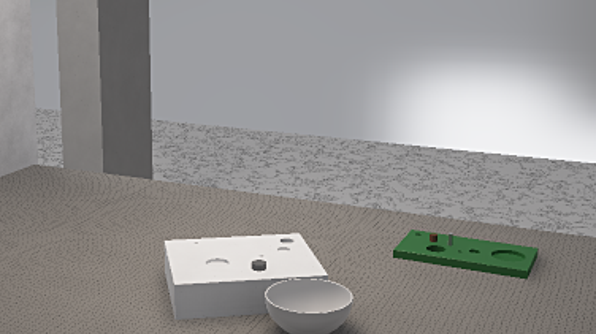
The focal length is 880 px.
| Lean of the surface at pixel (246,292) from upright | 0 deg |
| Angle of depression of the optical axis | 15 deg |
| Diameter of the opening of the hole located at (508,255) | 4.4 cm |
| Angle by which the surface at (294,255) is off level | 1 deg |
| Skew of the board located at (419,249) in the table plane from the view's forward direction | 68 deg |
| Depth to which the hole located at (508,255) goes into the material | 0.5 cm |
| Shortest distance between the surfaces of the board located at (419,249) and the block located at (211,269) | 13.0 cm |
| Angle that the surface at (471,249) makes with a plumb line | 89 deg |
